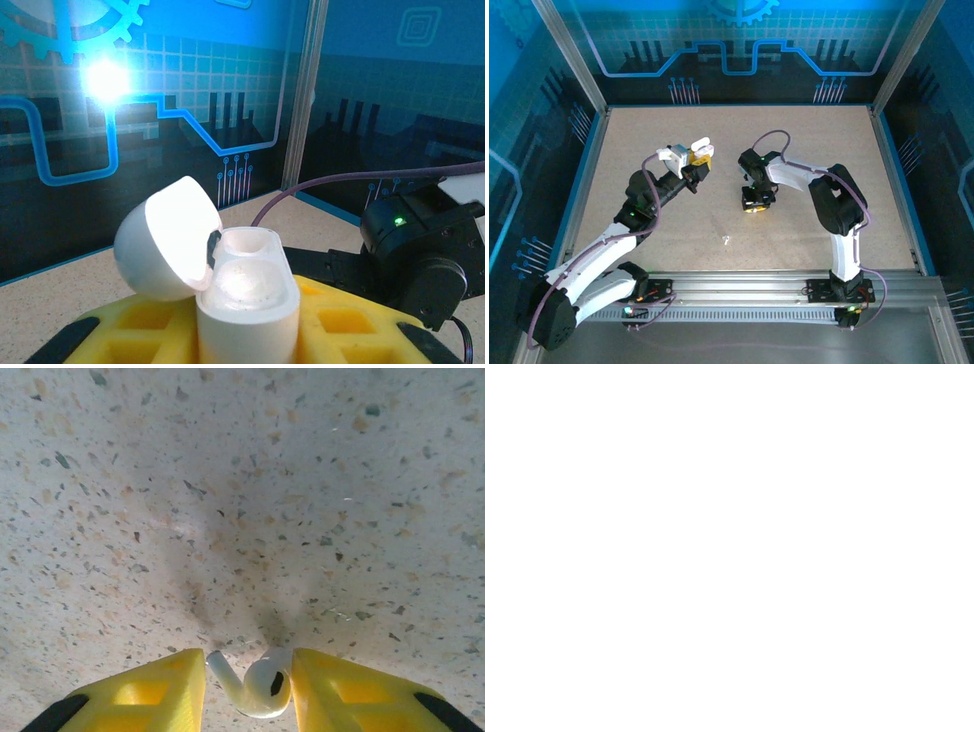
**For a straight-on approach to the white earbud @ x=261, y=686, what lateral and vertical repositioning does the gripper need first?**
Relative to where the gripper currently aims, the white earbud @ x=261, y=686 lies 0.4 cm right and 0.2 cm down.

